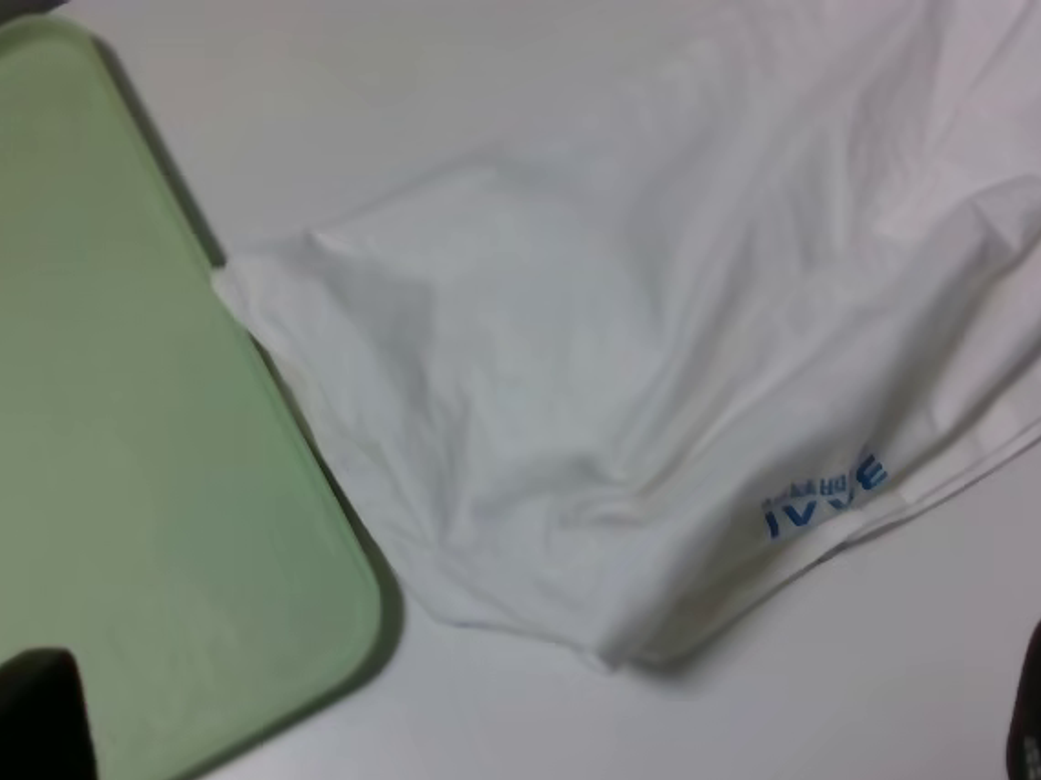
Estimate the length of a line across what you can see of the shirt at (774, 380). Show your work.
True size ≈ 23.2 cm
Opposite edges: (615, 85), (861, 542)
Apparent size = √((861 − 615)² + (542 − 85)²) = 519 px
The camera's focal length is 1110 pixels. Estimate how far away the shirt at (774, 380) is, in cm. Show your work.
Distance from the camera = focal length × true size ÷ apparent size = 1110 × 23.2 ÷ 519 = 49.6 cm
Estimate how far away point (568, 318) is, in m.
0.479
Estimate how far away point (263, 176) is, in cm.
52.4
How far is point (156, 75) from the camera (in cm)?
55.0
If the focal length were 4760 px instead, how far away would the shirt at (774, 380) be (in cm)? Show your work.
Distance from the camera = focal length × true size ÷ apparent size = 4760 × 23.2 ÷ 519 = 212.8 cm
